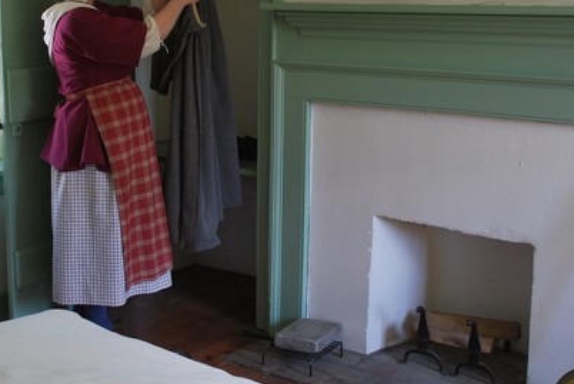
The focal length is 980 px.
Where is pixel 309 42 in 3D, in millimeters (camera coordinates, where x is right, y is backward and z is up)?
(82, -3631, 557)

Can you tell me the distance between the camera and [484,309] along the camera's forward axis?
3.83 m

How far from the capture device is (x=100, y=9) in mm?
3517

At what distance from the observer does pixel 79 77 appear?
3405 mm

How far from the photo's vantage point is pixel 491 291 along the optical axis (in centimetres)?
380

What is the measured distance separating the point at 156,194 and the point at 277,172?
49cm

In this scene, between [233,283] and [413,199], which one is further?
[233,283]

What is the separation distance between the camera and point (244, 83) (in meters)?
4.70

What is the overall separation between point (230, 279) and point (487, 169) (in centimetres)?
177

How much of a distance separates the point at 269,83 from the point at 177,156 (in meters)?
0.45

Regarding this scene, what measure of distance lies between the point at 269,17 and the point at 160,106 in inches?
45.9

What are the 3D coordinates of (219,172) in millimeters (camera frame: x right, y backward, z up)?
(-271, -3897, 80)

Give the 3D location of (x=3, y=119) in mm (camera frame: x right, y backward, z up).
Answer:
(-1075, -3658, 276)

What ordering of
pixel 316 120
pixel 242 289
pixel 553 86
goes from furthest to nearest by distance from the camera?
pixel 242 289 > pixel 316 120 > pixel 553 86

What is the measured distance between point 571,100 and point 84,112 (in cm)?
163

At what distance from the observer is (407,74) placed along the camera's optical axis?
11.2 ft

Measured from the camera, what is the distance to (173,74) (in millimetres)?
3789

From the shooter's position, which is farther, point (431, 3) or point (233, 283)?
point (233, 283)

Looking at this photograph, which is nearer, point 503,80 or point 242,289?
point 503,80

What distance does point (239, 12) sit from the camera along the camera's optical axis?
15.2 ft

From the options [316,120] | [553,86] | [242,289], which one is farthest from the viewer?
[242,289]

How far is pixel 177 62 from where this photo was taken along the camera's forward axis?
3745 mm

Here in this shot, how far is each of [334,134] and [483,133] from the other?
593 millimetres
